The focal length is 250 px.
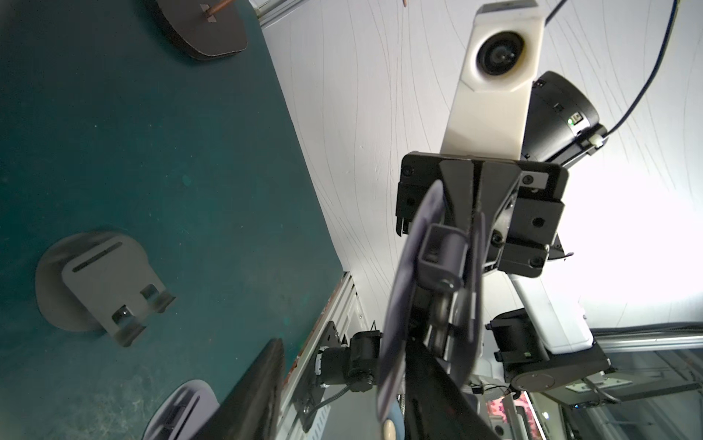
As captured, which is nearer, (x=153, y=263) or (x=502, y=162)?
(x=502, y=162)

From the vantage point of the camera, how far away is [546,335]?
359 mm

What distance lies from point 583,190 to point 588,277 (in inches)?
8.42

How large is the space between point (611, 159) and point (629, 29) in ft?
0.792

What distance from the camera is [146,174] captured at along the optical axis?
0.283m

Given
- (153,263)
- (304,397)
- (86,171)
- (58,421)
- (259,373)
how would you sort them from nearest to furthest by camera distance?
(259,373) → (58,421) → (86,171) → (153,263) → (304,397)

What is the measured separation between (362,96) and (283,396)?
2.214ft

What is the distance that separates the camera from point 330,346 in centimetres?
57.3

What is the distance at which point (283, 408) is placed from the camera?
7.5cm

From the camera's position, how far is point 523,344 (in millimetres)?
391

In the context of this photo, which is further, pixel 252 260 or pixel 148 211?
pixel 252 260

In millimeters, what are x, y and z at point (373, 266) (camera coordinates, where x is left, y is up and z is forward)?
(-67, -133, 781)

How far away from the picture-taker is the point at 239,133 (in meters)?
0.448

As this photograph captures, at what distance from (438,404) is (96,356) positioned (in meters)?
0.296

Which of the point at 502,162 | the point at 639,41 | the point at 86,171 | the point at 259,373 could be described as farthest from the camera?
the point at 639,41

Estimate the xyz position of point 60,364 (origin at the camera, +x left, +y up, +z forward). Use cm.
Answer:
(23.1, -10.8, 19.5)

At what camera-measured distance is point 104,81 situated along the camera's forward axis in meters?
0.261

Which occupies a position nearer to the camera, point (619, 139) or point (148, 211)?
point (148, 211)

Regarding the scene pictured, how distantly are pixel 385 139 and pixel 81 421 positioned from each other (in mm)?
660

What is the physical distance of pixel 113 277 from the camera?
0.222 m

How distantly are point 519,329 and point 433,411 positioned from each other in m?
0.430

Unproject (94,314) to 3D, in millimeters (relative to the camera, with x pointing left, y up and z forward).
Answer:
(217, -74, 206)

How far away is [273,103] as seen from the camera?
1.921ft
